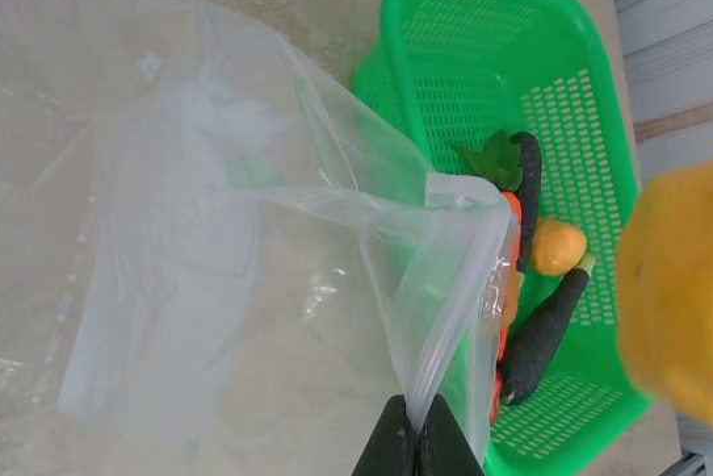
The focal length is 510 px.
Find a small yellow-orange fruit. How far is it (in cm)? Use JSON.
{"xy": [557, 245], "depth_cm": 47.9}
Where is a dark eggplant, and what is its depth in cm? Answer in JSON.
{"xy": [544, 337], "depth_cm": 45.9}
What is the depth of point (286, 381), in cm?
33.9
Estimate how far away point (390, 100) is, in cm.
33.0
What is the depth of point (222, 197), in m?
0.328
